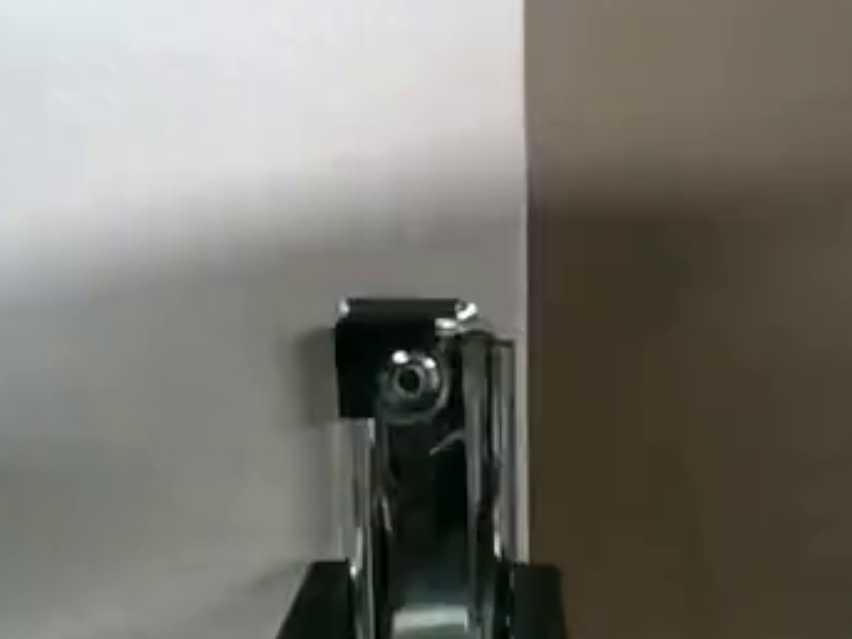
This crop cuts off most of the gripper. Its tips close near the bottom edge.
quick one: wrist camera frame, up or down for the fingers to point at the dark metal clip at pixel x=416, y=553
Up.

